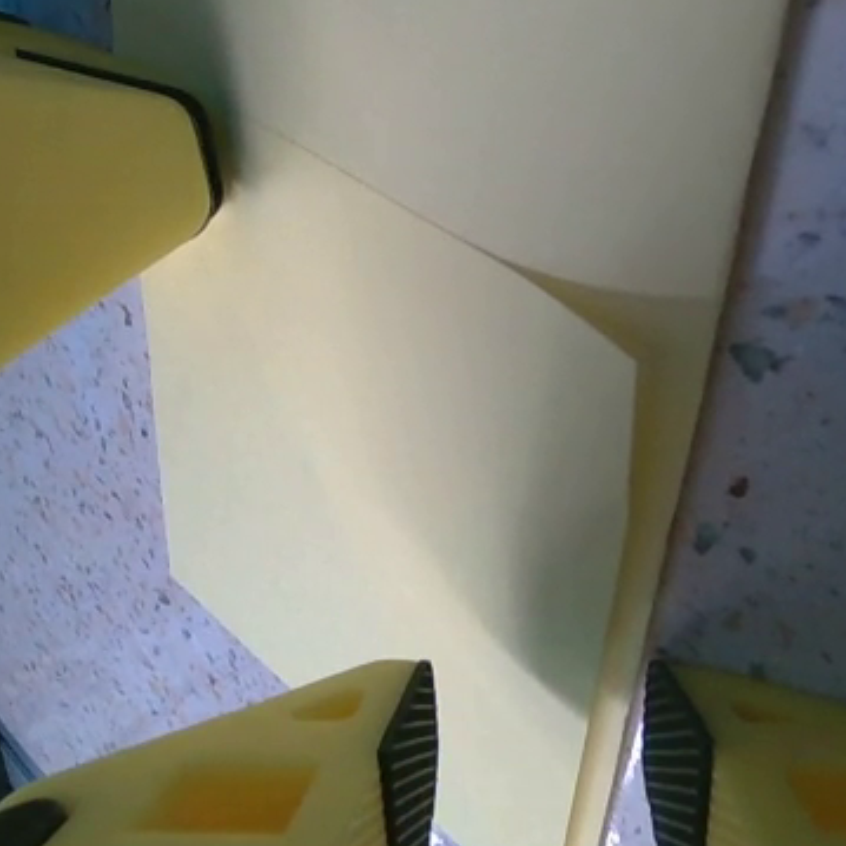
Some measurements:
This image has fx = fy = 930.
How far above or below the gripper's pointing line is the paper at <498, 1> in the wrist camera image, in mm? Answer in a sentence.
Move 65 millimeters up.

if the hand moves 30 millimeters straight ahead, does it still fall short of the paper at <498, 1>
No

